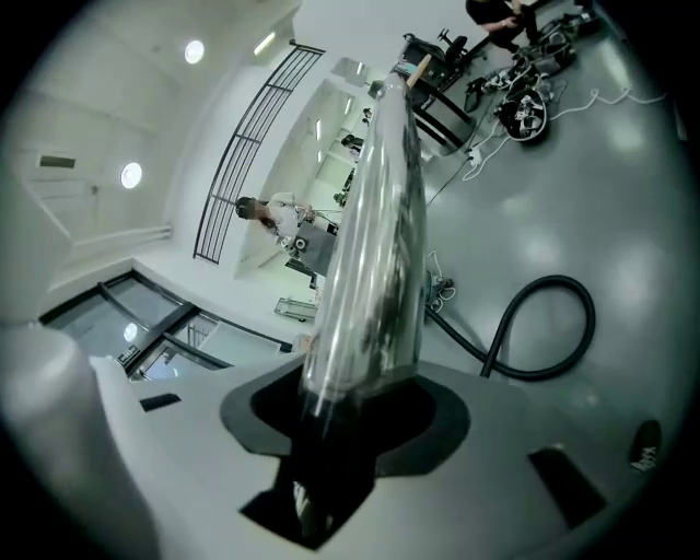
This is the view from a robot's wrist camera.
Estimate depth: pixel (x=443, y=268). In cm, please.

106.6 cm

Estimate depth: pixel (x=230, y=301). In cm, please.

292.6 cm

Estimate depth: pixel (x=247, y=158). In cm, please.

301.2 cm

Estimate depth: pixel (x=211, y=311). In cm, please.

267.2 cm

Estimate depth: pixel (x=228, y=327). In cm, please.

272.3 cm

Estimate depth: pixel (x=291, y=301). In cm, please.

389.1 cm

